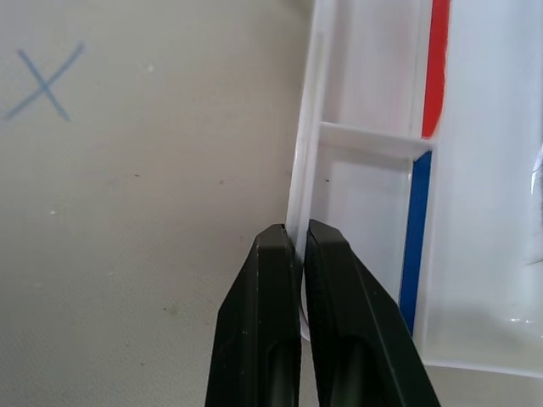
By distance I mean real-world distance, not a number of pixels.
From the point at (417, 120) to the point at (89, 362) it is 132 mm.
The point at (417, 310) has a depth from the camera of 108 mm.
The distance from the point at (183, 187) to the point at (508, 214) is 113 mm.
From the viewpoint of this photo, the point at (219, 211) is 111 mm away.
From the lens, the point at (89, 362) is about 100 mm away.
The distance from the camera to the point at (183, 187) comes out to 113 mm.
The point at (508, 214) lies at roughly 116 mm from the camera.
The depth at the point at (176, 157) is 115 mm.
